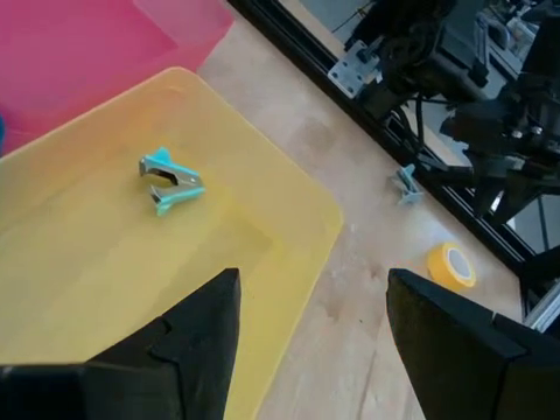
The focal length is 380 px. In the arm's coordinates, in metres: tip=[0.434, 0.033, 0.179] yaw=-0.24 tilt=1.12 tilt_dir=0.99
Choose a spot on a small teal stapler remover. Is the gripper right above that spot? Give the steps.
Small teal stapler remover: at (158, 165)
Going straight down, the gripper lands at: (128, 397)
Gap right in the image ≈ -0.023 m (measured in the arm's xy plane; from this camera angle, the point appears right of the landing spot)
Gap up in the image ≈ 0.159 m
Image right, in the arm's axes = (cos(yaw), sin(yaw)) = (cos(-0.24), sin(-0.24)) = (0.971, -0.238)
Image up, in the arm's axes = (-sin(yaw), cos(yaw)) = (0.238, 0.971)
Move = gap right · image right + gap up · image up = -0.023 · (0.971, -0.238) + 0.159 · (0.238, 0.971) = (0.016, 0.160) m
Target = tip + move = (0.434, 0.033) + (0.016, 0.160) = (0.450, 0.193) m
Length of the move = √(0.016² + 0.160²) = 0.161 m
Lined up (within 0.02 m)? 0.161 ≥ 0.02, so no
